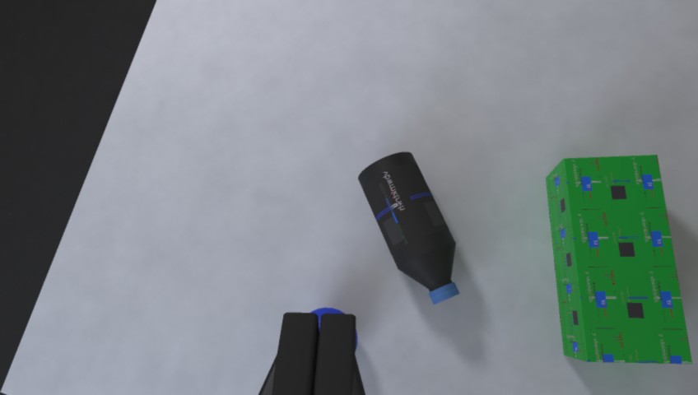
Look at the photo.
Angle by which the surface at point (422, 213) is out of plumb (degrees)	67
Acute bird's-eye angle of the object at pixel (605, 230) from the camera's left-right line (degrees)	90
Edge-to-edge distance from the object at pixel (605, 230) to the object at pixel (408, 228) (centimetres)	11
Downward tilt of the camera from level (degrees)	73
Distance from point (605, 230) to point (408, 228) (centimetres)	19
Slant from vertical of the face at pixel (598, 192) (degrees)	90
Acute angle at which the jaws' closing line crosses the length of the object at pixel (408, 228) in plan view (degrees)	66
